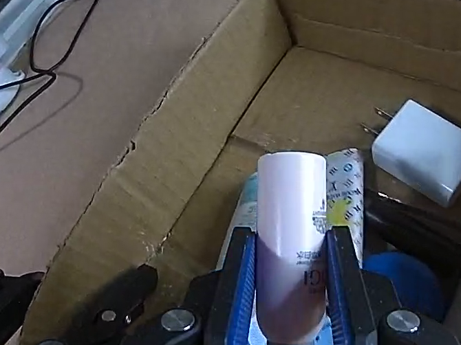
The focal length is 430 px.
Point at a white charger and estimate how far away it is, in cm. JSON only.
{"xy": [419, 147], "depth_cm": 19.6}
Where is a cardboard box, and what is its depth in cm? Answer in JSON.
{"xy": [305, 58], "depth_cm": 27.6}
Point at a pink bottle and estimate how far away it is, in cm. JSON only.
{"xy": [289, 179], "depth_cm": 11.1}
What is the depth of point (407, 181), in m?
0.20
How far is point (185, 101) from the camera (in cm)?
22.1
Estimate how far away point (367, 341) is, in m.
0.07
